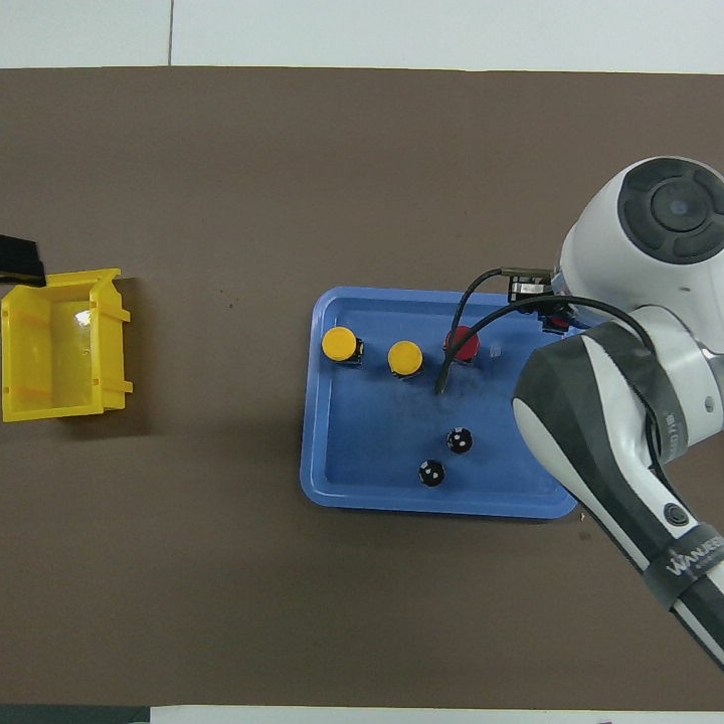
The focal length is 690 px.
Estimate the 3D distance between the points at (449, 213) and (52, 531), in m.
0.625
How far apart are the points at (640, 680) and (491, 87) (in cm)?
75.4
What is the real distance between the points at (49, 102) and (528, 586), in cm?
86.6
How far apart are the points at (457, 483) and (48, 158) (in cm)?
66.7
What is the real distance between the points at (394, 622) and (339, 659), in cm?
7.7
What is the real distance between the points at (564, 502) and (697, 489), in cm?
17.0
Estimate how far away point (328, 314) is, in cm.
84.3
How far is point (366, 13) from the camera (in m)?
0.912
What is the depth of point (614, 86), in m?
0.891
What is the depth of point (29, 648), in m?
0.812
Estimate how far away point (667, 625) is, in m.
0.818
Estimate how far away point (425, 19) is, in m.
0.913
